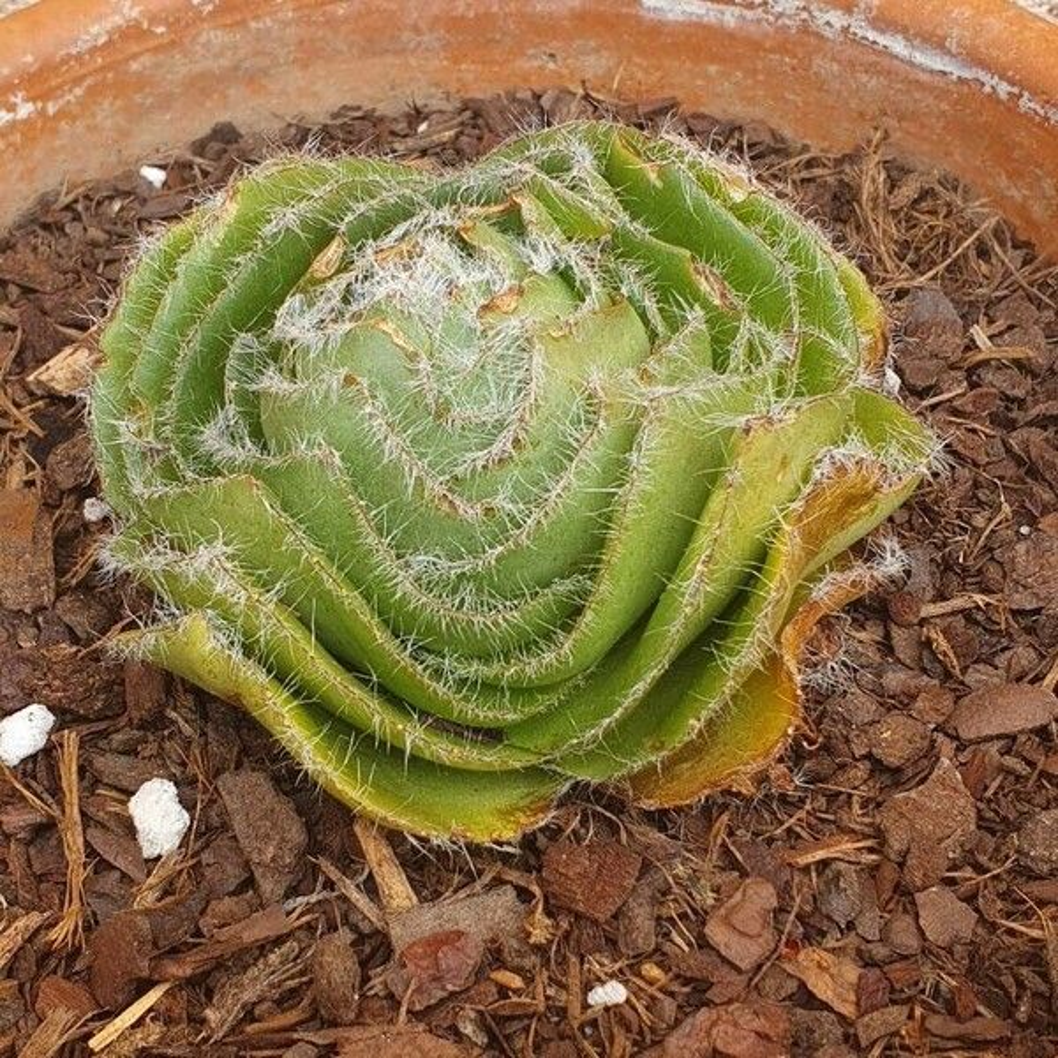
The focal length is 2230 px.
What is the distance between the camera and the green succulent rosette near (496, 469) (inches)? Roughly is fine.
It's about 10 in away.
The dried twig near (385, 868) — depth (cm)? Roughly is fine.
The depth is 27 cm.
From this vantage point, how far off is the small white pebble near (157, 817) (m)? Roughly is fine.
About 0.28 m.
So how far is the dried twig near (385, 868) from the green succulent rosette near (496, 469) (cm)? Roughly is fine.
Best guess: 5 cm.
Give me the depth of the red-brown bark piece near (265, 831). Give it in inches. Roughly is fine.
It's 11 in away.
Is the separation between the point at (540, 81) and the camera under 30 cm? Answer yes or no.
No.
